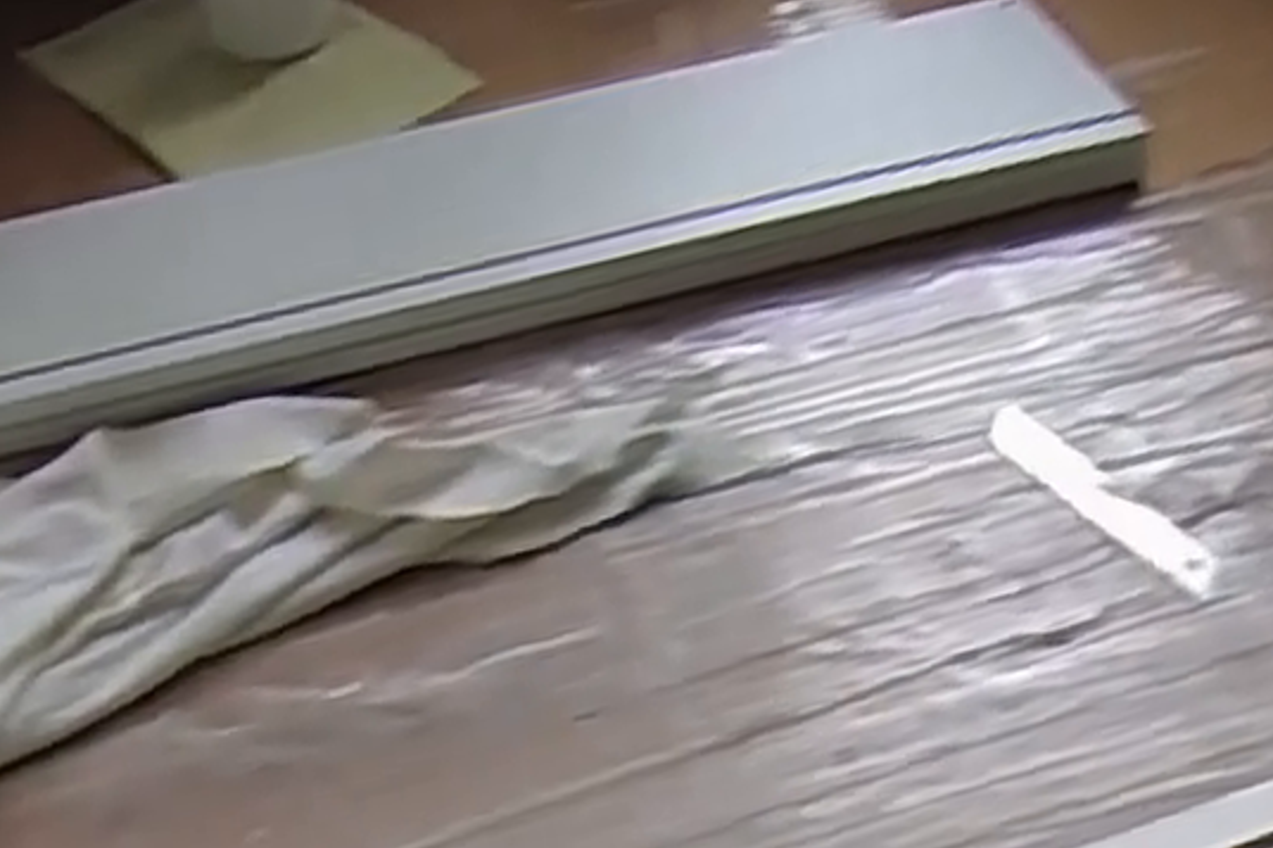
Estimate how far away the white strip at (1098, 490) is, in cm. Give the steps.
Opposite edges: (992, 418), (1214, 585)
Actual size ~ 9.7 cm
Size in pixels = sqrt((1214 - 992)**2 + (585 - 418)**2) = 278 px
Focal length ~ 1730 px
Distance from the camera = focal length * actual size / size in pixels = 1730 * 9.7 / 278 = 60.4 cm
